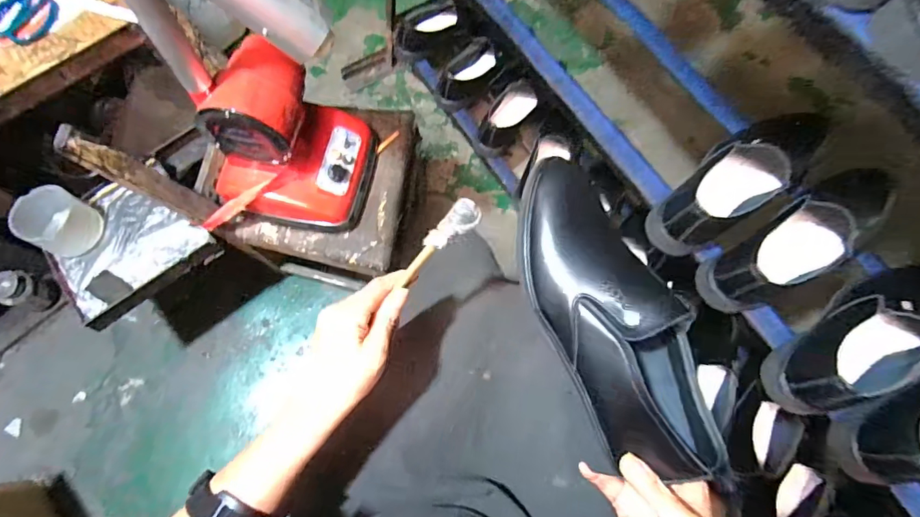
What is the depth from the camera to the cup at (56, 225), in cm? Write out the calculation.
Edge pixels: (15, 200), (97, 245)
Real size across the view ≈ 14.7 cm
Size in pixels = √((97 − 15)² + (245 − 200)²) = 94 px
Focal length ≈ 470 px
Distance = focal length × real size / size in pixels = 470 × 14.7 / 94 = 73.5 cm
